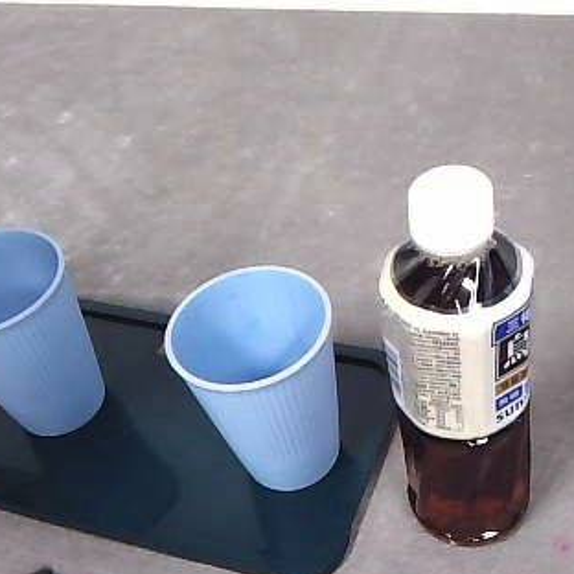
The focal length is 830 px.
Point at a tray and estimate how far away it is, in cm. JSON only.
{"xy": [148, 477], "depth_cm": 48.1}
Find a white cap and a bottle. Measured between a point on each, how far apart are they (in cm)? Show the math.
White cap: pixel (449, 197), depth ≈ 29.1 cm
Bottle: pixel (459, 284), depth ≈ 30.5 cm
Offset across the image ≈ 2.9 cm
Depth offset = 30.5 − 29.1 = 1.4 cm
Distance = √(offset across the image² + depth offset²) = √(2.9² + 1.4²) = 3.2 cm
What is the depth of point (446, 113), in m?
0.67
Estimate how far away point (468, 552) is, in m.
0.43
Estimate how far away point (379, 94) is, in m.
0.69
